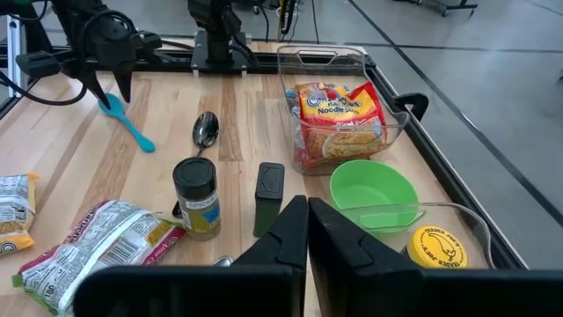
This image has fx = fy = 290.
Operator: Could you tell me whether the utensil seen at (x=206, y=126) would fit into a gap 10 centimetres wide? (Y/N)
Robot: Y
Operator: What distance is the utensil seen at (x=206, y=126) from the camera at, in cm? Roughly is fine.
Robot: The camera is 48 centimetres from the utensil seen at (x=206, y=126).
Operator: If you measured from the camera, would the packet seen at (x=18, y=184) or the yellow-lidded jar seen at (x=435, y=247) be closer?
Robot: It looks like the yellow-lidded jar is nearer.
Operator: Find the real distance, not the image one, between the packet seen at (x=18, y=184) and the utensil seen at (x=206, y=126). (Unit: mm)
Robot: The distance is about 252 millimetres.
